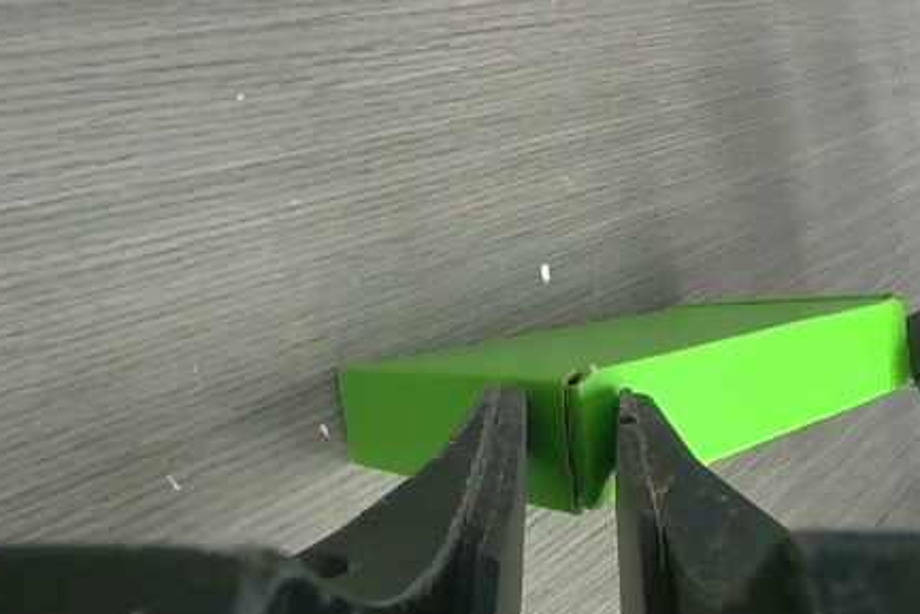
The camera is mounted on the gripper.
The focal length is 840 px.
How far is the box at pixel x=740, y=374 from where the picture was taken? I need it in centimeters. Answer: Around 17.6 centimeters
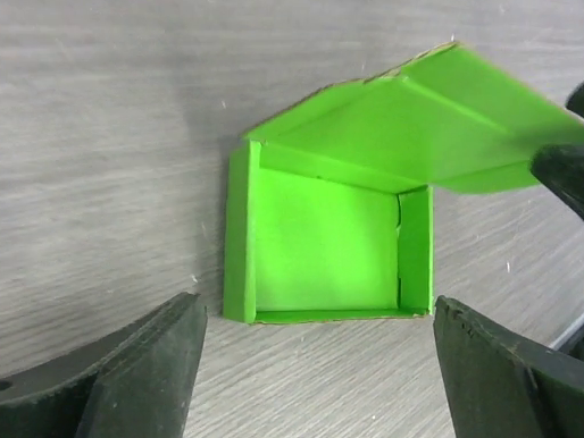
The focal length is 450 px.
How far is the box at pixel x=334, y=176 from where the picture was taken? I need it in centimeters. Answer: Around 24.5 centimeters
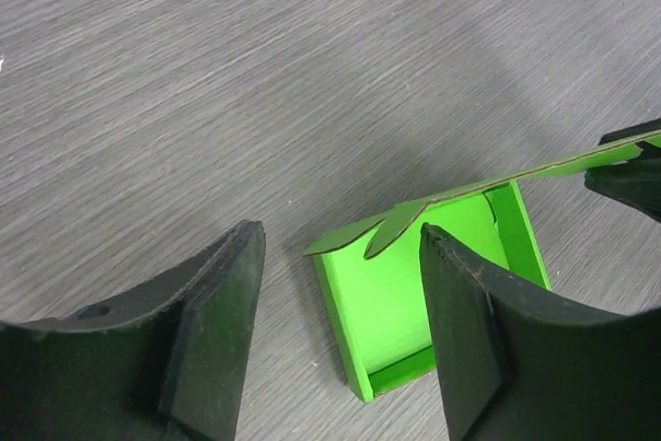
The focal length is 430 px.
How far is the paper box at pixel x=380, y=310 from where the picture was taken? I need it in centimeters. Answer: Around 23.8 centimeters
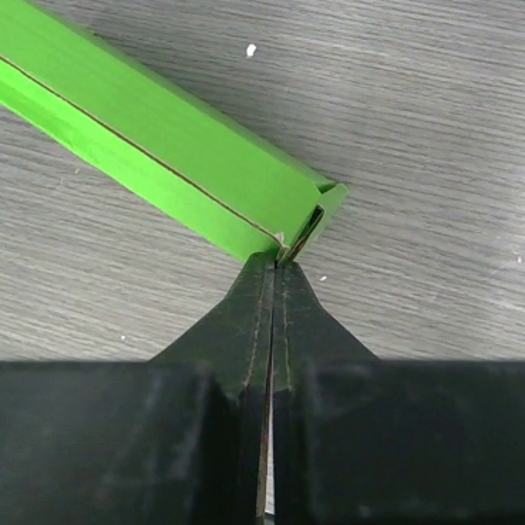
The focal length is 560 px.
How far is the paper box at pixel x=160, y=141 from where the picture was taken? I need it in centimeters. Answer: Around 14.0 centimeters
